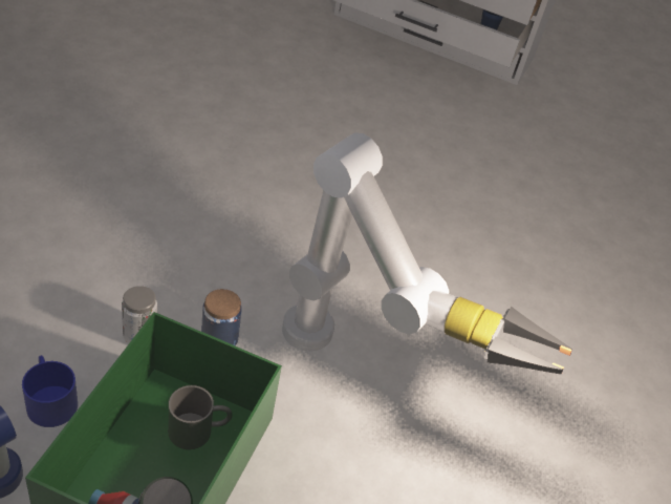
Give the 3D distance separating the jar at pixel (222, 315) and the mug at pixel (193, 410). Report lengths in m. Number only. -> 0.19
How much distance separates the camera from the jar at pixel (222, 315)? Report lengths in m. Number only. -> 1.62
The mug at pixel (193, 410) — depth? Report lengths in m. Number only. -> 1.58
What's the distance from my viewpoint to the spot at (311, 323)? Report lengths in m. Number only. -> 1.71
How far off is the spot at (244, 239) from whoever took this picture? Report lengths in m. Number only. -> 1.95
